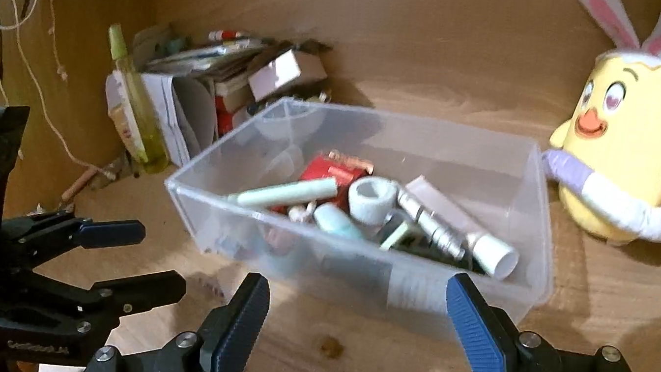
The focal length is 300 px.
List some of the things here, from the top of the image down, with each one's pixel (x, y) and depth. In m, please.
1. small white box: [293, 68]; 0.316 m
2. yellow liquid bottle: [142, 136]; 0.330 m
3. red box: [321, 166]; 0.284 m
4. clear plastic bin: [498, 178]; 0.257 m
5. white cylindrical tube: [301, 192]; 0.245 m
6. white tape roll: [370, 198]; 0.264 m
7. silver pen: [449, 241]; 0.177 m
8. white cylindrical tube: [499, 259]; 0.160 m

